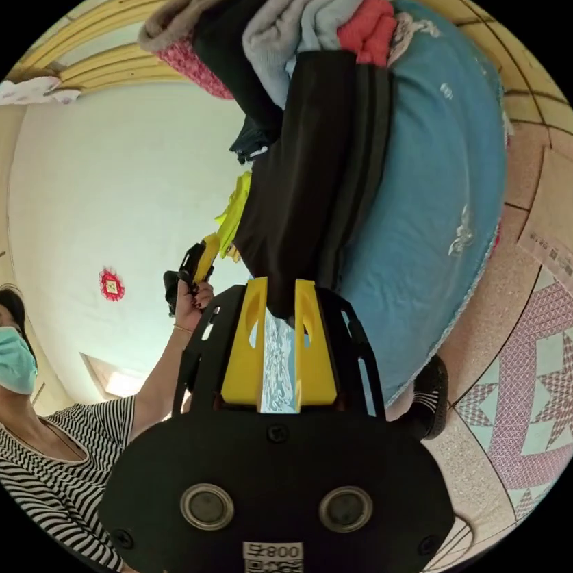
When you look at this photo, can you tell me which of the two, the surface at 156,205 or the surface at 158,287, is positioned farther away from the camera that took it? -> the surface at 158,287
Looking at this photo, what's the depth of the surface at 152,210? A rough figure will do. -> 4 ft
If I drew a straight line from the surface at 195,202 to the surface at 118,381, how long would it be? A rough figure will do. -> 11 ft
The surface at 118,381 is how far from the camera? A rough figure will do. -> 7 ft
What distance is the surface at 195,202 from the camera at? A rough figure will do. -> 4 ft
